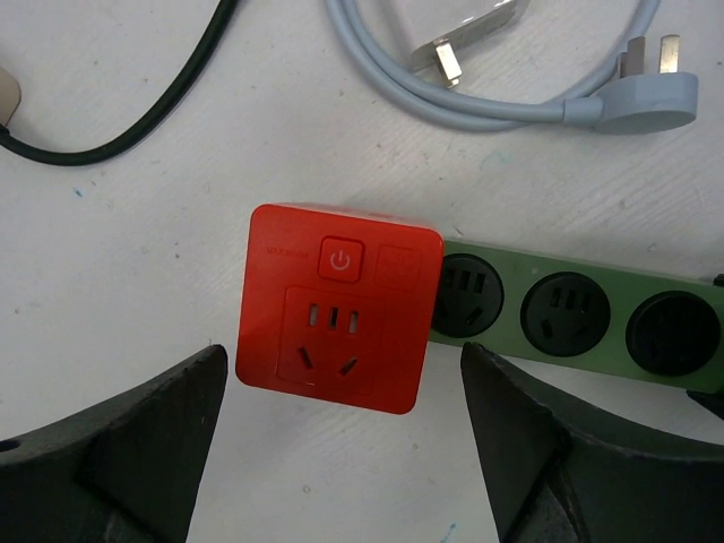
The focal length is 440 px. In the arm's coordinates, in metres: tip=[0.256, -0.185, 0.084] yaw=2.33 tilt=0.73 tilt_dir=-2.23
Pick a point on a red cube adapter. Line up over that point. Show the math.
Red cube adapter: pixel (341, 282)
Going straight down, the gripper lands at: (344, 348)
Offset right in the image ≈ 0.002 m
Offset up in the image ≈ 0.023 m
Image right, in the arm's axes = (cos(yaw), sin(yaw)) = (cos(2.33), sin(2.33)) = (-0.688, 0.725)
Image up, in the arm's axes = (-sin(yaw), cos(yaw)) = (-0.725, -0.688)
Move = offset right · image right + offset up · image up = 0.002 · (-0.688, 0.725) + 0.023 · (-0.725, -0.688) = (-0.018, -0.014) m
Goal = tip + move = (0.256, -0.185) + (-0.018, -0.014) = (0.238, -0.199) m
Distance to move = √((-0.018)² + (-0.014)²) = 0.023 m
Lined up to begin with (within 0.02 m)? 0.023 ≥ 0.02, so no
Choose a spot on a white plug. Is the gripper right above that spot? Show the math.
White plug: pixel (433, 27)
Going straight down, the gripper lands at: (344, 348)
Offset right in the image ≈ 0.029 m
Offset up in the image ≈ 0.120 m
Image right, in the arm's axes = (cos(yaw), sin(yaw)) = (cos(2.33), sin(2.33)) = (-0.688, 0.725)
Image up, in the arm's axes = (-sin(yaw), cos(yaw)) = (-0.725, -0.688)
Move = offset right · image right + offset up · image up = 0.029 · (-0.688, 0.725) + 0.120 · (-0.725, -0.688) = (-0.107, -0.062) m
Goal = tip + move = (0.256, -0.185) + (-0.107, -0.062) = (0.149, -0.247) m
Distance to move = √((-0.107)² + (-0.062)²) = 0.124 m
Lined up (within 0.02 m)? 0.124 ≥ 0.02, so no
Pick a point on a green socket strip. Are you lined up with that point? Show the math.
Green socket strip: pixel (635, 325)
Going straight down, the gripper lands at: (344, 348)
Offset right in the image ≈ 0.114 m
Offset up in the image ≈ -0.001 m
Image right, in the arm's axes = (cos(yaw), sin(yaw)) = (cos(2.33), sin(2.33)) = (-0.688, 0.725)
Image up, in the arm's axes = (-sin(yaw), cos(yaw)) = (-0.725, -0.688)
Move = offset right · image right + offset up · image up = 0.114 · (-0.688, 0.725) + (-0.001) · (-0.725, -0.688) = (-0.078, 0.083) m
Goal = tip + move = (0.256, -0.185) + (-0.078, 0.083) = (0.178, -0.102) m
Distance to move = √((-0.078)² + 0.083²) = 0.114 m
Lined up (within 0.02 m)? 0.114 ≥ 0.02, so no
